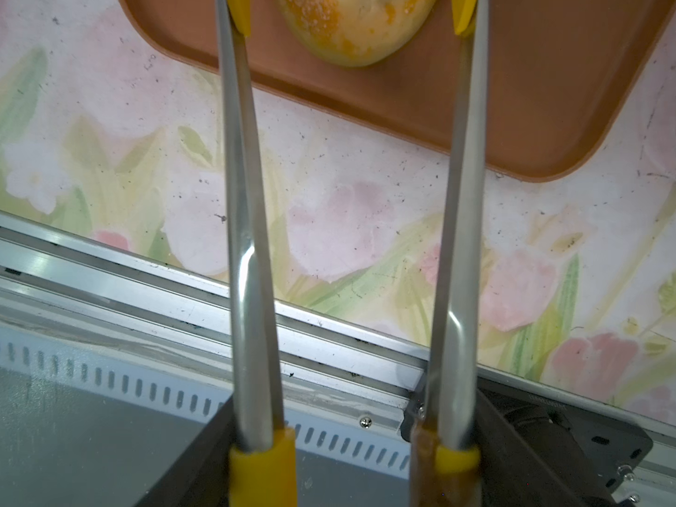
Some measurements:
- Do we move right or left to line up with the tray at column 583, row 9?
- right
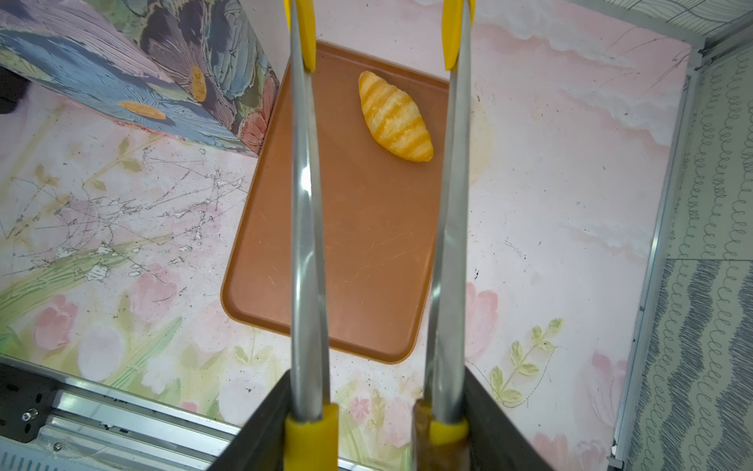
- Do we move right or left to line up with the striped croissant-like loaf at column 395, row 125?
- right
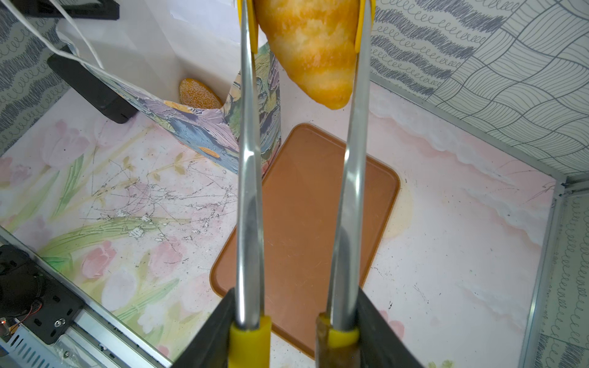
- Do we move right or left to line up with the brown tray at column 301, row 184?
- right
